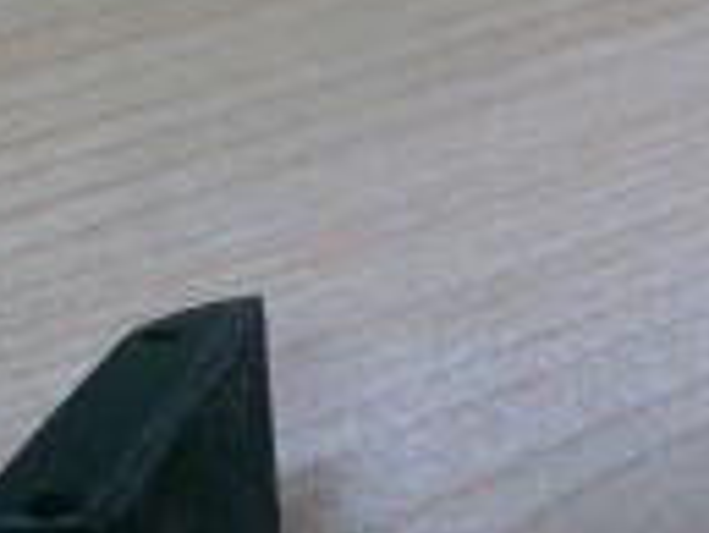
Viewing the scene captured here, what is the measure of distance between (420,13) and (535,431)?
0.056 metres

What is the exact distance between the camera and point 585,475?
0.119 m

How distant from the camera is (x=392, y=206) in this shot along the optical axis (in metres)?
0.137

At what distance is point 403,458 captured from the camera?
0.123 metres

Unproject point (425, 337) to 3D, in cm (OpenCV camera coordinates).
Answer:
(0.8, 0.8, 12.9)

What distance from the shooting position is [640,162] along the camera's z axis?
0.135 meters

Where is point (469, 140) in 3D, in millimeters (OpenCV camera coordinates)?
(14, -15, 139)

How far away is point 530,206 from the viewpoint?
134 mm

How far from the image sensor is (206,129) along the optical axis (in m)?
0.145

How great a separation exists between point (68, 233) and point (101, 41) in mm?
27

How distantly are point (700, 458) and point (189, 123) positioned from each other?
0.071m

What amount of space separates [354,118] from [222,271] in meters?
0.024

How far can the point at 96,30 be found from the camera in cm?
15.4

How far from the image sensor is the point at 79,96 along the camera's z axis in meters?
0.149

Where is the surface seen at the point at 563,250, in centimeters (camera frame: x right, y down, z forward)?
(2.4, -0.2, 13.1)

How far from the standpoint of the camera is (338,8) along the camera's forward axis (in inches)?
5.94
